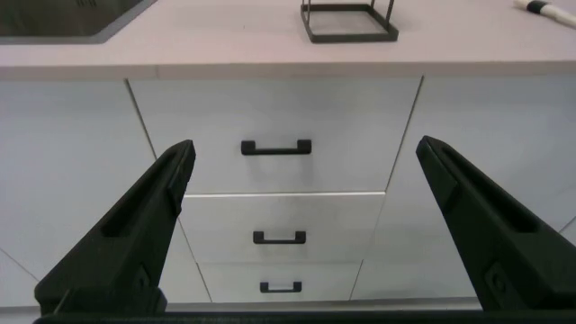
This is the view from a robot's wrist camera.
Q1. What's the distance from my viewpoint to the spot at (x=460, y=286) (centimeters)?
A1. 77.2 cm.

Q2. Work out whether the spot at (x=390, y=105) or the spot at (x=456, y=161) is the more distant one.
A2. The spot at (x=390, y=105).

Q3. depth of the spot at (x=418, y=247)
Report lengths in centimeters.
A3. 63.8 cm.

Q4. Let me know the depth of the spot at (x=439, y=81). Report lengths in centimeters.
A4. 38.1 cm.

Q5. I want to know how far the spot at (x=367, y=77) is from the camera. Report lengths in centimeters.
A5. 37.4 cm.

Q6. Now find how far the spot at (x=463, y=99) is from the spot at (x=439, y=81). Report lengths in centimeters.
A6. 5.1 cm.

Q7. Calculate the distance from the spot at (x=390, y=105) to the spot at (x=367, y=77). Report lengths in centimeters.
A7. 5.7 cm.

